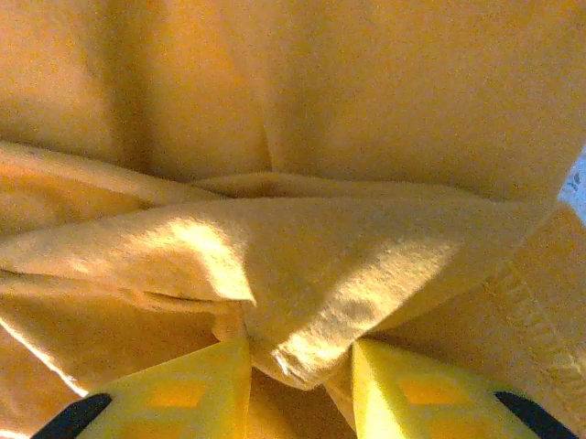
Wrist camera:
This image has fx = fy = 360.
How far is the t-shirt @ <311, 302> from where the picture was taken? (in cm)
Approximately 9.7 cm
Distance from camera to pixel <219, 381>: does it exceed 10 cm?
No
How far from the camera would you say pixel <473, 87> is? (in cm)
Approximately 10.0 cm
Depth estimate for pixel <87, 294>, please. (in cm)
Approximately 11.5 cm
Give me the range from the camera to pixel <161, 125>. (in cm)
Approximately 12.0 cm
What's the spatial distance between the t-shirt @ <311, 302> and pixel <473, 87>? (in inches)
Approximately 3.0 in
